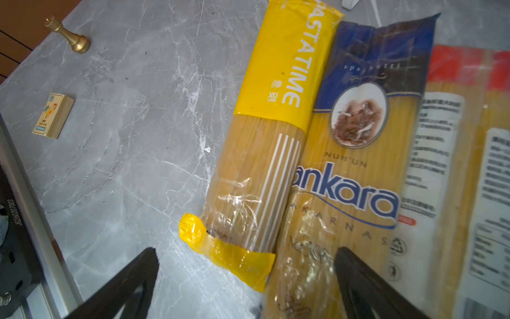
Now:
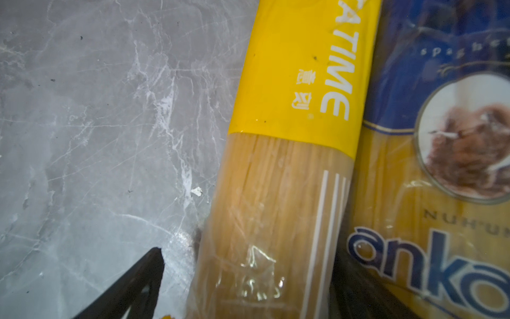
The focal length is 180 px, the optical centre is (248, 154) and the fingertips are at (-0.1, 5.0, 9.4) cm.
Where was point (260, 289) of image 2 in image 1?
[239, 190]
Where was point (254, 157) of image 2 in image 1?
[244, 127]
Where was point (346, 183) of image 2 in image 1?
[295, 141]
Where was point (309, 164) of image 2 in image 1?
[274, 131]
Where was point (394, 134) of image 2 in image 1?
[321, 111]
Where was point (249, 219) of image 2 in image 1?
[238, 159]
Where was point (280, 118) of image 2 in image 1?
[259, 106]
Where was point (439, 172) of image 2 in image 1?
[337, 133]
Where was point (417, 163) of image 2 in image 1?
[329, 128]
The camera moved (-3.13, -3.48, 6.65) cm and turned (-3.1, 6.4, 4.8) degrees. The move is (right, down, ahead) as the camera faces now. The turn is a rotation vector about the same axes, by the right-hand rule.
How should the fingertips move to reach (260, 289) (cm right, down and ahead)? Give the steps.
Match in image 1: (239, 190)
Lens distortion: small
With the camera's turn undone = (239, 190) rotated by (3.1, -6.4, -4.8) degrees = (222, 182)
Shift in y = 182 - 289 = -107 px
Pixels from centre = 182 - 154 = 28 px
Depth = (focal length * move down - pixels from centre * move ahead) / shift = (180 * (-3.48) - 28 * 6.65) / (-107) = (-626.4 - 186.2) / (-107) = -812.6 / (-107) = 7.6 cm
Right of the camera: about 0.5 cm
Down from the camera: about 5.4 cm
Offset = (right, down, depth) - fingertips = (0.5, 5.4, 7.6) - (-0.1, 5.0, 9.4) = (0.6, 0.4, -1.8) cm
Would closing now pinch that exact spot? yes
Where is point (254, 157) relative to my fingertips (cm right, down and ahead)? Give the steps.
Match in image 1: (244, 127)
Lens distortion: small, but non-square pixels can throw off triangulation
Estimated depth: about 9.1 cm
Right of the camera = (x - centre x) * depth / focal length = (254 - 248) * 9.1 / 180 = 0.3 cm
Down from the camera = (y - centre y) * depth / focal length = (157 - 154) * 9.1 / 180 = 0.2 cm
Offset = (right, down, depth) - fingertips = (0.3, 0.2, 9.1) - (-0.1, 5.0, 9.4) = (0.4, -4.8, -0.3) cm
Would closing now pinch that exact spot? no
